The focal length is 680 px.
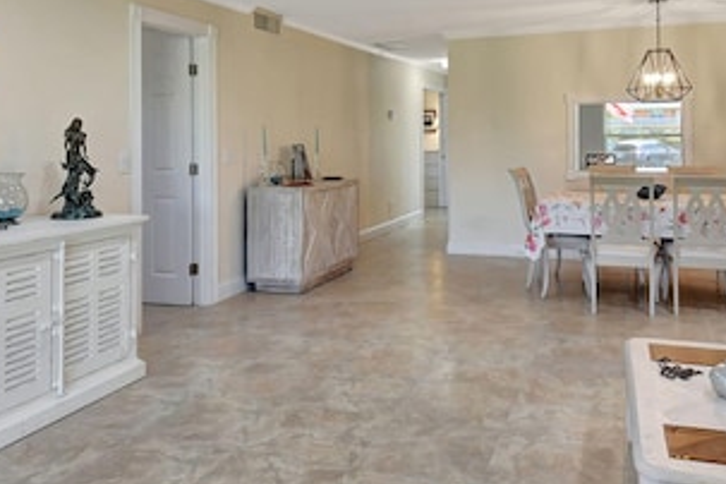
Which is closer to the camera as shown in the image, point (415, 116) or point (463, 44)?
point (463, 44)

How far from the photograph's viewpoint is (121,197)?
4.44 metres

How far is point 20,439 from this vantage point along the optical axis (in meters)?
3.13

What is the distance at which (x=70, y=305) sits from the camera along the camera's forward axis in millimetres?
3428

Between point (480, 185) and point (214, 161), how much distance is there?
2911 mm

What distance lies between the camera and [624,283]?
5697 mm

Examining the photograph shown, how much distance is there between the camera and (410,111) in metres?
9.71

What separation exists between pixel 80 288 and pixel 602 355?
9.21 feet

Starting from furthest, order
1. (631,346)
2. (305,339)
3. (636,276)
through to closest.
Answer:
1. (636,276)
2. (305,339)
3. (631,346)

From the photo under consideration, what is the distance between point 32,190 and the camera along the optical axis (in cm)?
378

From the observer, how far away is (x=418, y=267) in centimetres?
660

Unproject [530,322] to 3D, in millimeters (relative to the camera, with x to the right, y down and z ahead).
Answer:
(1169, 531, 4606)

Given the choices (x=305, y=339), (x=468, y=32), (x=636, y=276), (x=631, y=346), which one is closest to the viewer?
(x=631, y=346)

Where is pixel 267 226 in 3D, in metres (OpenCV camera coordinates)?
(-0.74, -0.15, 5.61)

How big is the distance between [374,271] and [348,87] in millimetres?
2302

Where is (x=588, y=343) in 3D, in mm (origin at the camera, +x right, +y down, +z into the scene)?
(1398, 609, 4100)

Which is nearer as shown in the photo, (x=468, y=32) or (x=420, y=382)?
(x=420, y=382)

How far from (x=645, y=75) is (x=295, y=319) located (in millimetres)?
3509

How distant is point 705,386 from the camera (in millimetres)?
2173

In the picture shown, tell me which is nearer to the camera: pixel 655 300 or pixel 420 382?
pixel 420 382

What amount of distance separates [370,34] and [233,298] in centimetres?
317

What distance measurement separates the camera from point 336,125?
7275 millimetres

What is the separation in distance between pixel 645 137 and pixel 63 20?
496cm
